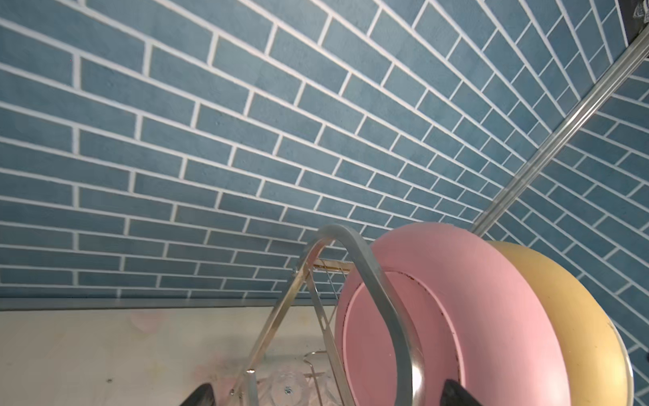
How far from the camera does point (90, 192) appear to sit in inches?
15.67

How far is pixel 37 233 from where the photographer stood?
399 millimetres

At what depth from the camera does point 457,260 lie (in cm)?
16.8

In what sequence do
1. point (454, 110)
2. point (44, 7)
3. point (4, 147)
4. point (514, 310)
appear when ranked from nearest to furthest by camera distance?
point (514, 310) → point (44, 7) → point (4, 147) → point (454, 110)

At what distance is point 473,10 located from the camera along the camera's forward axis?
463mm

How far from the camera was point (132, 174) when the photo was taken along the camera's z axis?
1.331ft

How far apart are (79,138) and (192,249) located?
0.23 metres

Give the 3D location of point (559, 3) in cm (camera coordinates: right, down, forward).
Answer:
(41.6, -32.5, 52.0)

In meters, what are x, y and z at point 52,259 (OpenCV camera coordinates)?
(-0.435, 0.086, 0.428)

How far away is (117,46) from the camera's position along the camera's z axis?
1.078ft

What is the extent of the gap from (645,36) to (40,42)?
1.06 meters

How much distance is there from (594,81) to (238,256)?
0.91 metres

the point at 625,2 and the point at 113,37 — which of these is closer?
the point at 113,37

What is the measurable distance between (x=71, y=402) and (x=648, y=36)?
1240 mm

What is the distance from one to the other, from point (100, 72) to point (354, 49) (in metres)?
0.32

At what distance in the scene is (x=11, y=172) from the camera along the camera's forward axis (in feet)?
1.15

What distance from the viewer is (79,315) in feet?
1.45

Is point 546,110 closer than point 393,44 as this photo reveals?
No

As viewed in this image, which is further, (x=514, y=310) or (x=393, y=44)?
(x=393, y=44)

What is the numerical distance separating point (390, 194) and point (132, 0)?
51.1 centimetres

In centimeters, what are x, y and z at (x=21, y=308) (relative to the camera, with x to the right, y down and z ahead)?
(-49.4, 15.9, 42.5)

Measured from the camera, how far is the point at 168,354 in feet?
1.49

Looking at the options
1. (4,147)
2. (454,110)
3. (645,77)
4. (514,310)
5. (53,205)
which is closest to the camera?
(514,310)
